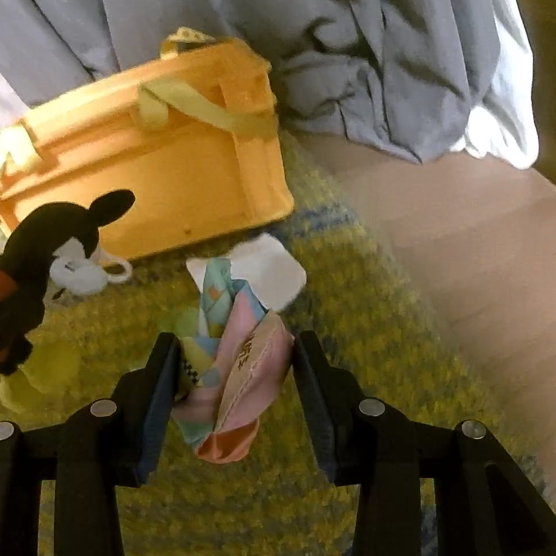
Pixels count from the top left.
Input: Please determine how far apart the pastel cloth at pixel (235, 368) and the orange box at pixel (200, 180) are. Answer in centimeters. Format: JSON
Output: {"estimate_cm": 21.0}
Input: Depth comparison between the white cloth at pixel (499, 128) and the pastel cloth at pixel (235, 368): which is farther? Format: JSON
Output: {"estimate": "white cloth"}
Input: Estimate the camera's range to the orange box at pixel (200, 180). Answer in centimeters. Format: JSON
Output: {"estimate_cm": 28.7}
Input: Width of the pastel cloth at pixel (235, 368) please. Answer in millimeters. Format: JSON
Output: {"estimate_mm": 33}
